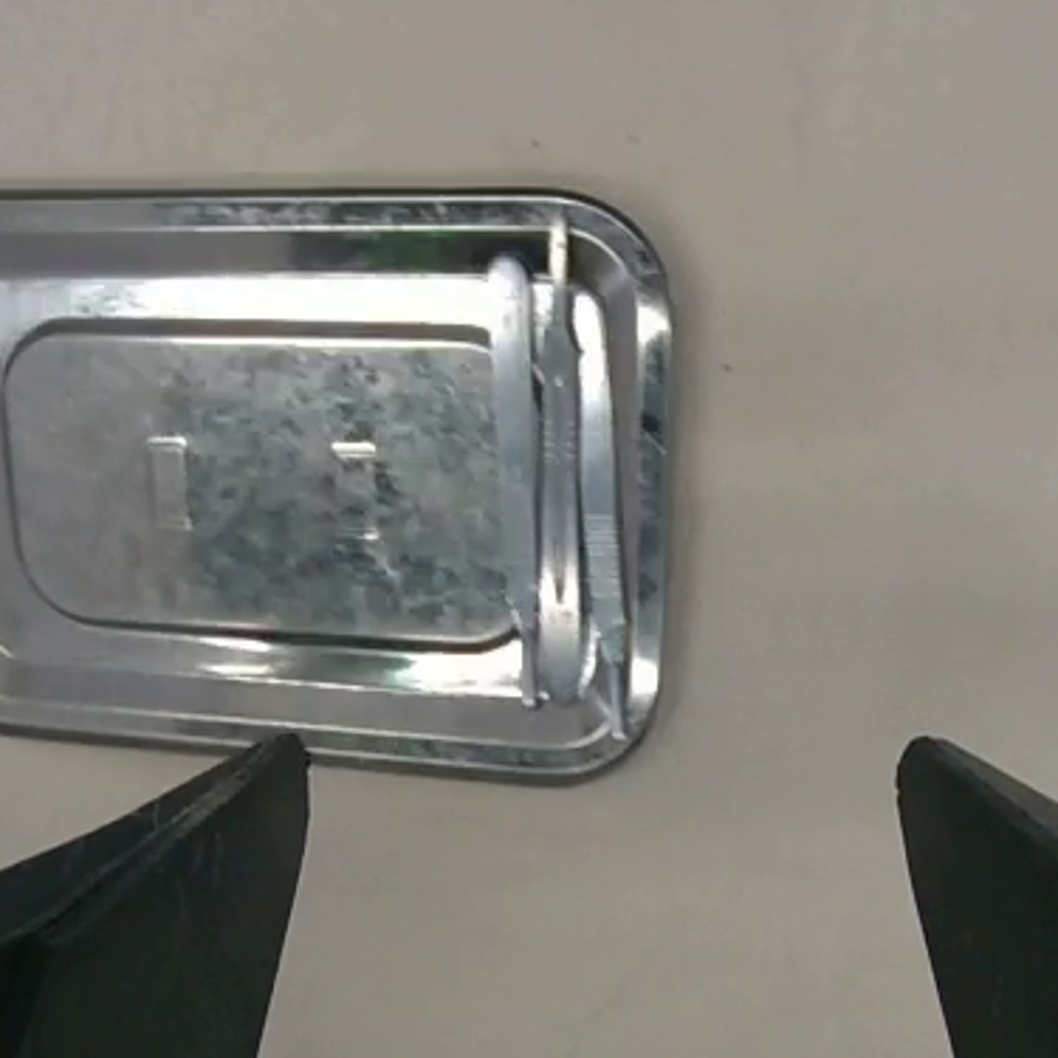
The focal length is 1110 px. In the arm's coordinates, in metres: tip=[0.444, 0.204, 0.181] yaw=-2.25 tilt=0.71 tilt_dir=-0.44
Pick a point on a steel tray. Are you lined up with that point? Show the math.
Steel tray: at (227, 486)
Where the gripper would land, going straight down: (728, 583)
Offset right in the image ≈ -0.149 m
Offset up in the image ≈ 0.027 m
Image right, in the arm's axes = (cos(yaw), sin(yaw)) = (cos(-2.25), sin(-2.25)) = (-0.628, -0.778)
Image up, in the arm's axes = (-sin(yaw), cos(yaw)) = (0.778, -0.628)
Move = offset right · image right + offset up · image up = -0.149 · (-0.628, -0.778) + 0.027 · (0.778, -0.628) = (0.115, 0.099) m
New position = tip + move = (0.444, 0.204) + (0.115, 0.099) = (0.559, 0.303) m
Length of the move = √(0.115² + 0.099²) = 0.152 m
Lined up (within 0.02 m)? 0.152 ≥ 0.02, so no
